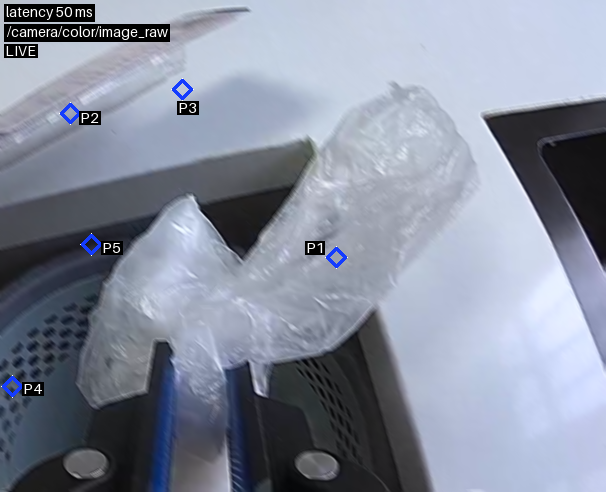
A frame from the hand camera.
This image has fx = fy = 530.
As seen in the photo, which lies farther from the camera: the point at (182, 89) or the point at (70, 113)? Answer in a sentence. Between the point at (70, 113) and the point at (182, 89), the one that lies farther from the camera is the point at (182, 89).
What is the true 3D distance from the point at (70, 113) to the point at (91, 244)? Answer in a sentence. The point at (70, 113) and the point at (91, 244) are 14.3 centimeters apart.
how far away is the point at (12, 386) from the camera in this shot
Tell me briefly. The camera depth at the point at (12, 386) is 29.9 centimeters.
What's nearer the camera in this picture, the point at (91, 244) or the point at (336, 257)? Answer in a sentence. Between the point at (336, 257) and the point at (91, 244), the nearer to the camera turns out to be the point at (336, 257).
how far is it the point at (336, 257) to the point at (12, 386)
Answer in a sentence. Going straight from the point at (336, 257) to the point at (12, 386) covers 28.5 centimeters.
